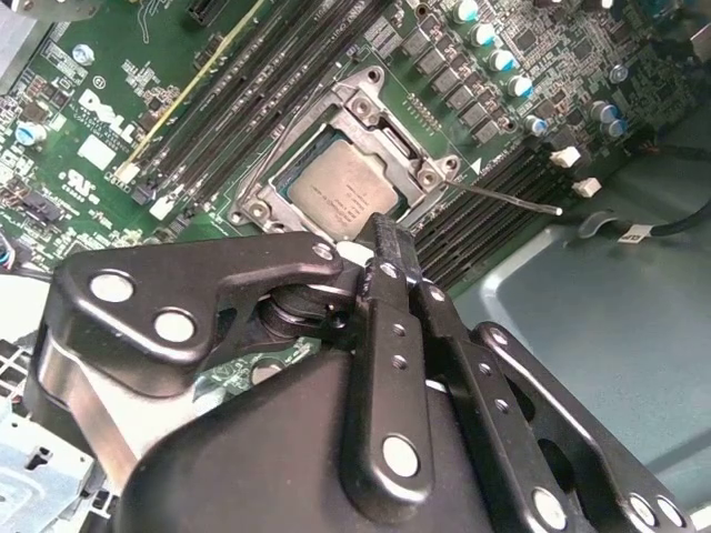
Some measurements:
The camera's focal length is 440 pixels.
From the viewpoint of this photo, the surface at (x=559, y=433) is 10cm away.
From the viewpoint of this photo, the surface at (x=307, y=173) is 21cm away.
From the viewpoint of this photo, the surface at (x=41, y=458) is 18cm away.
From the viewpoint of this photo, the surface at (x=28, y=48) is 18cm away.
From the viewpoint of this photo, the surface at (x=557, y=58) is 20cm away.
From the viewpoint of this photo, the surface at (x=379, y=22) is 19cm away.
